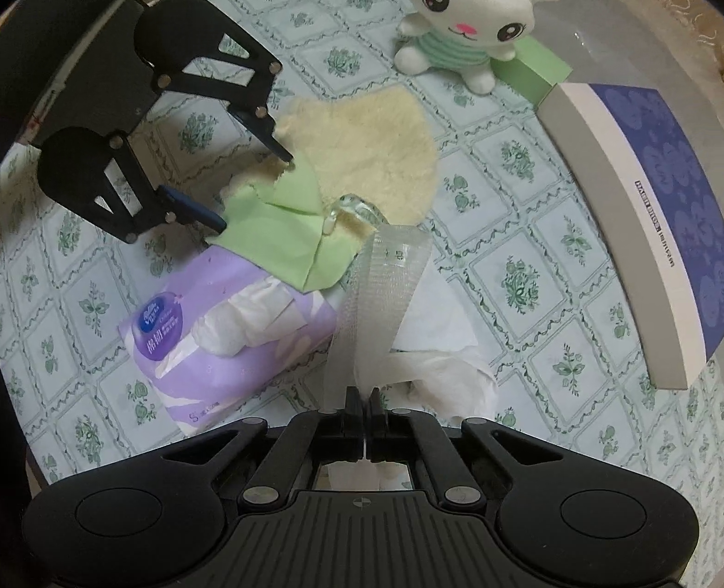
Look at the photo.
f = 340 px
- For the white plush bunny at pixel (463, 31) and the green box at pixel (532, 69), which is farther from the camera?
- The green box.
- Say how far the white plush bunny at pixel (463, 31) is from the green box at pixel (532, 69). Measure in centimetres.
- 10.6 centimetres.
- i need the depth for the green cloth at pixel (288, 224)
Measure in centimetres.
- 21.5 centimetres.
- Work out how far the green cloth at pixel (288, 224) is from the point at (222, 537). Measure in centimetres.
- 19.3 centimetres.
- How much farther away does the point at (356, 52) sit than the point at (306, 161)? Measure in centimetres.
- 7.1 centimetres.
- What's the distance to the point at (253, 406) from the camera position? Measure in centimetres.
- 24.5 centimetres.
